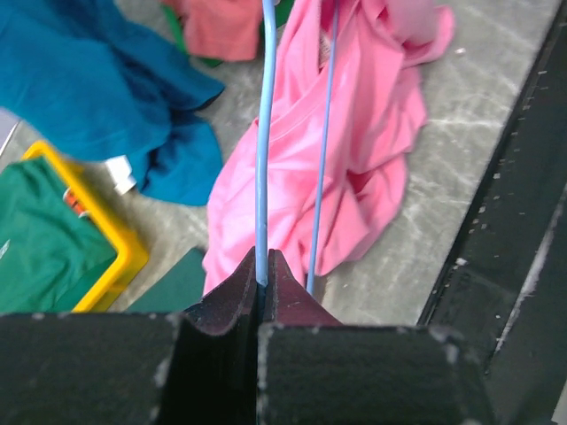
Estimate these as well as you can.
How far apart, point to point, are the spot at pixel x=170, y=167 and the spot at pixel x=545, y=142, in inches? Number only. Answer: 16.7
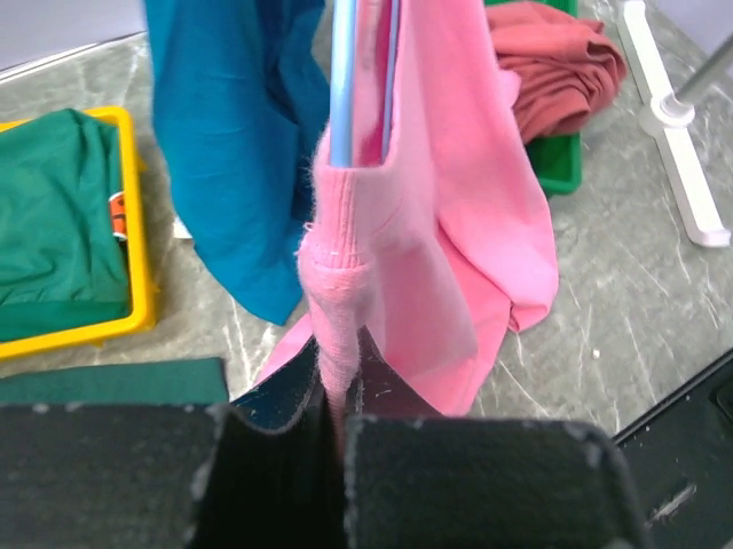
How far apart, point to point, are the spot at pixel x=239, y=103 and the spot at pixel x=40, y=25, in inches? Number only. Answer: 20.5
